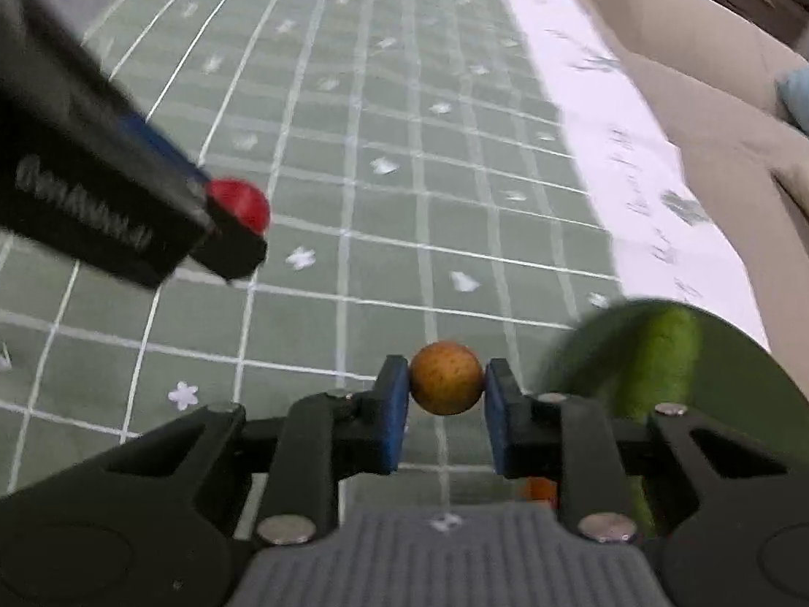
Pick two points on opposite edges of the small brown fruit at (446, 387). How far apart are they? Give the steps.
Actual span ≈ 2.0 cm
Edge pixels: (446, 340), (446, 415)
Span in pixels = 415 - 340 = 75 px
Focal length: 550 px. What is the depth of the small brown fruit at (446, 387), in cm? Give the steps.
Distance from the camera = focal length · actual span / span in pixels = 550 · 2.0 / 75 = 14.7 cm
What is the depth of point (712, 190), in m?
0.547
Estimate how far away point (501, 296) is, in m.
0.336
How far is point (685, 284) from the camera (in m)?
0.412
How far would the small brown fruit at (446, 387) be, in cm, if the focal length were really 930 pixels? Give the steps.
Distance from the camera = focal length · actual span / span in pixels = 930 · 2.0 / 75 = 24.8 cm
